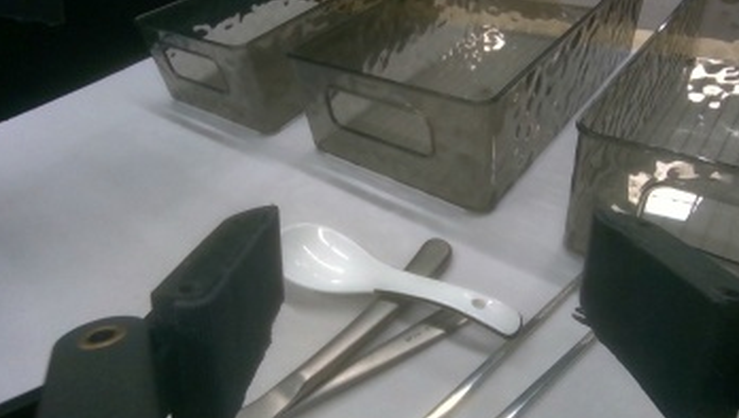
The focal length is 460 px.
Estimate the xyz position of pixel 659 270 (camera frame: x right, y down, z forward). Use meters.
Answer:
(0.047, 0.010, 0.072)

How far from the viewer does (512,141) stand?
25.8cm

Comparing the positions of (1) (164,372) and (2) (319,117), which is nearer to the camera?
(1) (164,372)

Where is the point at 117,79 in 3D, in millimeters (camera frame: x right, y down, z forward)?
(-275, -142, 515)

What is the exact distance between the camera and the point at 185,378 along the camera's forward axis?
67mm

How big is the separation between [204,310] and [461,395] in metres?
0.158

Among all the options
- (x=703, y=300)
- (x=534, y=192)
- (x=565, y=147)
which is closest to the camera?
(x=703, y=300)

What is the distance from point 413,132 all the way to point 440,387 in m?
0.161

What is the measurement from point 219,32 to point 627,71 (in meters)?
0.392

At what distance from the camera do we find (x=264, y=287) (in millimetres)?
87

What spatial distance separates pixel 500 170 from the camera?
0.260 m

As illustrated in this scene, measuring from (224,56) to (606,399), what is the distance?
0.320m

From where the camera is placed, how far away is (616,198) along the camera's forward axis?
0.201 metres

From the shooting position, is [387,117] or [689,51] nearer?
[387,117]

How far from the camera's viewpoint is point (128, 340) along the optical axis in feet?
0.210

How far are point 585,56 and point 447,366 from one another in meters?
0.228

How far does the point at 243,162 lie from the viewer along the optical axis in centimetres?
35.6

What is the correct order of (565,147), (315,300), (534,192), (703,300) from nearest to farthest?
(703,300) < (315,300) < (534,192) < (565,147)

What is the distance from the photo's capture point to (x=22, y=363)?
0.245 m

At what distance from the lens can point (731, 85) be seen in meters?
0.330

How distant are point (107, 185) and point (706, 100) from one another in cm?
45.1

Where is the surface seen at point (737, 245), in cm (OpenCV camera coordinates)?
(18.9, 1.9, 22.7)

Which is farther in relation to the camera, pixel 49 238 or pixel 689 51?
pixel 689 51
